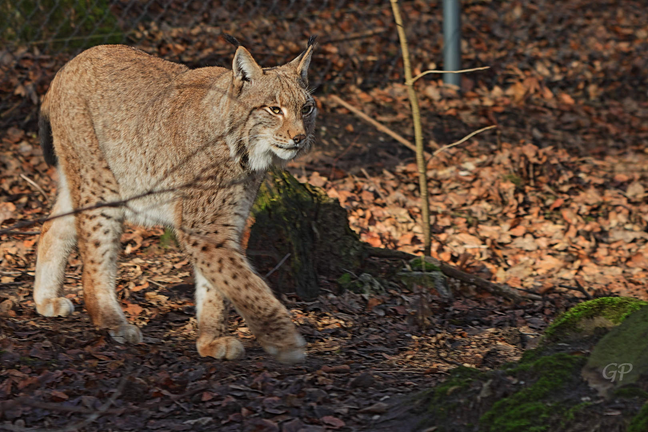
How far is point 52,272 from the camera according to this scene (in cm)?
843

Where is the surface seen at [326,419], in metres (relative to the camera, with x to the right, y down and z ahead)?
(0.01, 0.81, 5.28)

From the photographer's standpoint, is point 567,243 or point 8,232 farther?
point 567,243

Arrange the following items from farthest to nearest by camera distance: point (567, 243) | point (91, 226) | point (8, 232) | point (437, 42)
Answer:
1. point (437, 42)
2. point (567, 243)
3. point (91, 226)
4. point (8, 232)

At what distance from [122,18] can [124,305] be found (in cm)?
684

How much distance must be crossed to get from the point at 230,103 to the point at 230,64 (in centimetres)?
797

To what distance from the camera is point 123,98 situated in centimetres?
831

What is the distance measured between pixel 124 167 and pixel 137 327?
1.15 metres

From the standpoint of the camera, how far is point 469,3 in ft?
66.1

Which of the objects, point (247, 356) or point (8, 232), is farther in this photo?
point (247, 356)

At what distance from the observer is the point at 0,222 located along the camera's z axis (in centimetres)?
1041

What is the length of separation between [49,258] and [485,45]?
10.8 m

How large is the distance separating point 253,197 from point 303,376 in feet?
5.40

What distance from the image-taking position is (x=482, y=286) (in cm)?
940

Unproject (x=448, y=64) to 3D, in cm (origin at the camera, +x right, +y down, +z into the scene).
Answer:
(143, -175, 1518)

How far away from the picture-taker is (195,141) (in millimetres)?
7547

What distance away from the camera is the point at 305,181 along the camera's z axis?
40.0 ft

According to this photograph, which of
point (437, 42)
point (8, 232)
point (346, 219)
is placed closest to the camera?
point (8, 232)

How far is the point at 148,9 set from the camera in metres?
15.6

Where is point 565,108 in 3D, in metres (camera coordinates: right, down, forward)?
(2.94, -1.31, 15.99)

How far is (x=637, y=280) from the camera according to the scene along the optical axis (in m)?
10.5

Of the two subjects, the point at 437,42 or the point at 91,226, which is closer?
the point at 91,226

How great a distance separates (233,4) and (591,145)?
544 centimetres
